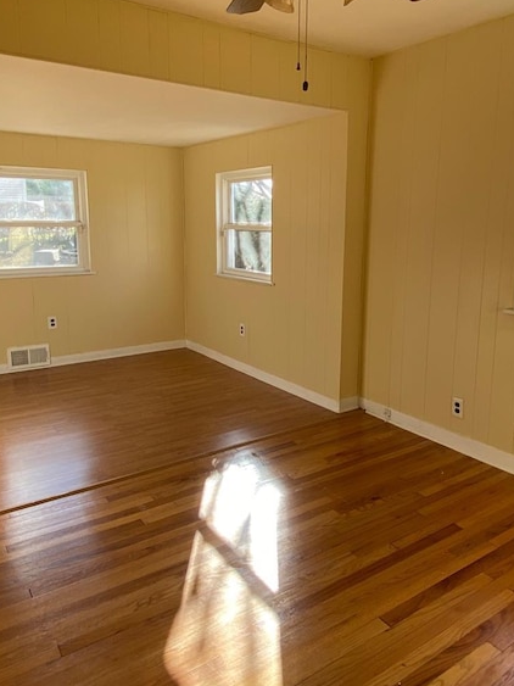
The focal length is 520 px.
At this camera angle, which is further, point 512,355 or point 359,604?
point 512,355

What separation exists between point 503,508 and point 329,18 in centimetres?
282

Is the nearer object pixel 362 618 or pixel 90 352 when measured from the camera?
pixel 362 618

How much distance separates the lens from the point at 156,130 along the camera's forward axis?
4606 millimetres

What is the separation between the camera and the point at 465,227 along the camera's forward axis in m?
3.13

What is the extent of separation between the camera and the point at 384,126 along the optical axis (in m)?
3.57

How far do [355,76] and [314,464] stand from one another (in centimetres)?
266

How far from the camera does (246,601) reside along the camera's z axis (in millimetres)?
2117

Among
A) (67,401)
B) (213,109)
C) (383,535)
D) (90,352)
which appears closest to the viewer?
(383,535)

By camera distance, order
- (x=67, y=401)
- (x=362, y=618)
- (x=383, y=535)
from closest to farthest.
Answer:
(x=362, y=618) → (x=383, y=535) → (x=67, y=401)

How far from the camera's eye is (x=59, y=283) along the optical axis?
5.33m

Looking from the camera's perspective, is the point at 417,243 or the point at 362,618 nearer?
the point at 362,618

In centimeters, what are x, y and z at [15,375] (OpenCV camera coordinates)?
(-232, 30, 511)

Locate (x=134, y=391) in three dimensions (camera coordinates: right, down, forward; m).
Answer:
(-1.07, 0.41, 4.63)

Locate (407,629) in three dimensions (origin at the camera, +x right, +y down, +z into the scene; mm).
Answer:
(552, 1038, 1952)

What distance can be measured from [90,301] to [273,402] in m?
2.43

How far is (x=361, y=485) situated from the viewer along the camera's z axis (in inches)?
117

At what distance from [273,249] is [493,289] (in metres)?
2.06

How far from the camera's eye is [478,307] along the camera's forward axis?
3136 mm

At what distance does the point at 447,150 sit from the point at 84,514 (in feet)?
9.76

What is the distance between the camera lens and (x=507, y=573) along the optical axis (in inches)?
88.2

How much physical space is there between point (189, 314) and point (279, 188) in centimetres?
221

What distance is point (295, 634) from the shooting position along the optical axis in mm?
1949
